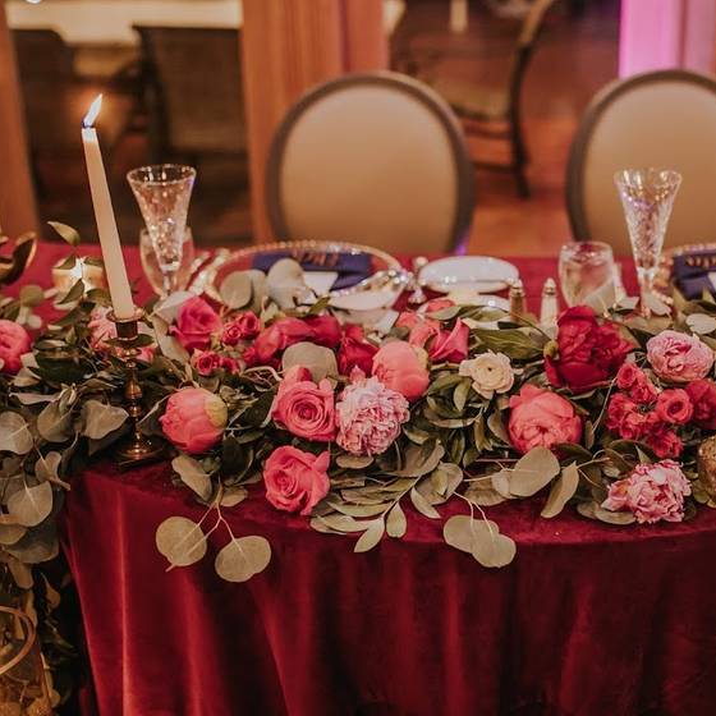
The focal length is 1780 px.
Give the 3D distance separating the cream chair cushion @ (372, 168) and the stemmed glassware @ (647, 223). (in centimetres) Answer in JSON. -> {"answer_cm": 93}
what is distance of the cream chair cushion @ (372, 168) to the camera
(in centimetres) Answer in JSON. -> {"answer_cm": 365}
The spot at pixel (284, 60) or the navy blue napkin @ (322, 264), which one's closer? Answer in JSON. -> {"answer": "navy blue napkin @ (322, 264)"}
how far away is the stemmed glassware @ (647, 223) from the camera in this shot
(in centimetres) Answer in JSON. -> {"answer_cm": 289}
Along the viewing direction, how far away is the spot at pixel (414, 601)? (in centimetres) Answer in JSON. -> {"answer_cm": 239}
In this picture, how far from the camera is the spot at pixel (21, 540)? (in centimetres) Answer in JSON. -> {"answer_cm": 243}
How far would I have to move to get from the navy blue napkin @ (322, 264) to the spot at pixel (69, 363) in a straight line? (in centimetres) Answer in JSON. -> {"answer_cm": 74}
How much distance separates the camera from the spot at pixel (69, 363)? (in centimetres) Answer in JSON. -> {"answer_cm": 245}
